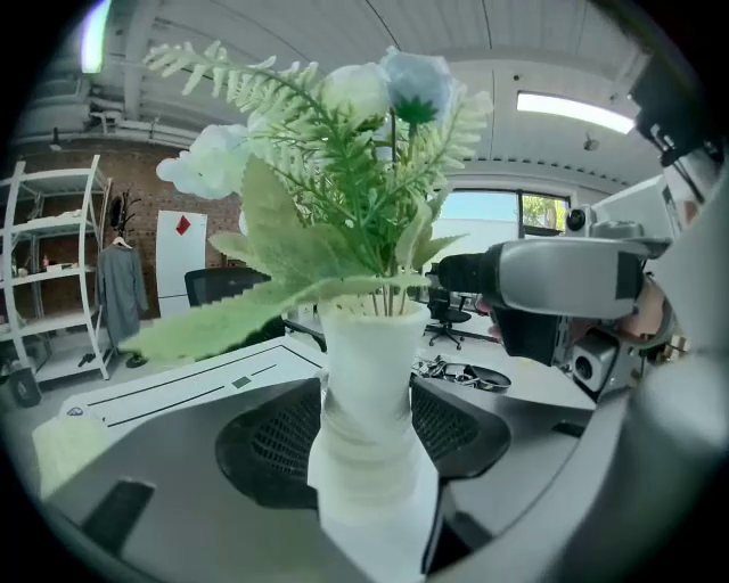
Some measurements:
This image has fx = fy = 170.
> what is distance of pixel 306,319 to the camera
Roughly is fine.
286 cm
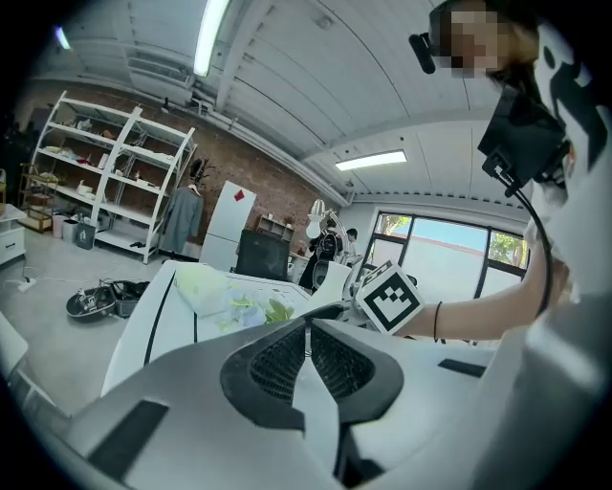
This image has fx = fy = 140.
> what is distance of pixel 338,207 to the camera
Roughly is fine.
415 cm
